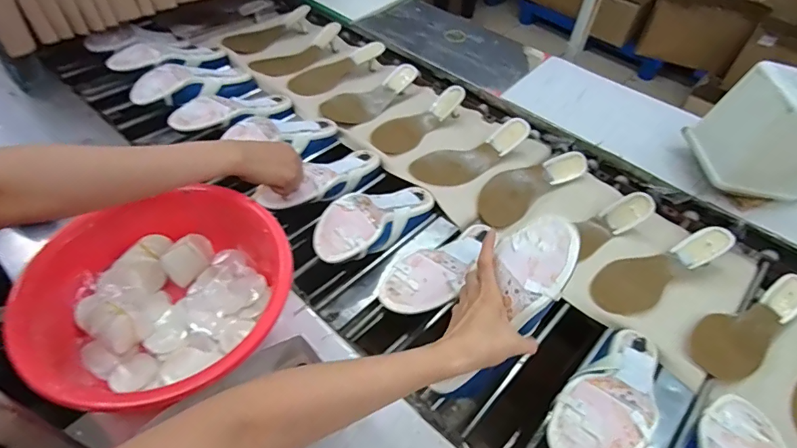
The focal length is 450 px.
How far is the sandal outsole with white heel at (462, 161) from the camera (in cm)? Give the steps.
Opposite edges: (412, 176), (530, 127)
Real span: about 25.1 cm
Span in pixels = sqrt((530 - 412)^2 + (176 - 127)^2) = 128 px
Depth = focal length * real span / span in pixels = 450 * 25.1 / 128 = 88.2 cm
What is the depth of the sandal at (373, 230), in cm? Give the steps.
Opposite edges: (312, 241), (434, 200)
Real span: about 20.7 cm
Span in pixels = sqrt((434 - 312)^2 + (241 - 200)^2) = 129 px
Depth = focal length * real span / span in pixels = 450 * 20.7 / 129 = 72.2 cm
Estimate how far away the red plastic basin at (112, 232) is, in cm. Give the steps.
Opposite edges: (8, 295), (289, 293)
Real span: about 33.0 cm
Span in pixels = sqrt((289 - 8)^2 + (295 - 293)^2) = 281 px
Depth = focal length * real span / span in pixels = 450 * 33.0 / 281 = 52.8 cm
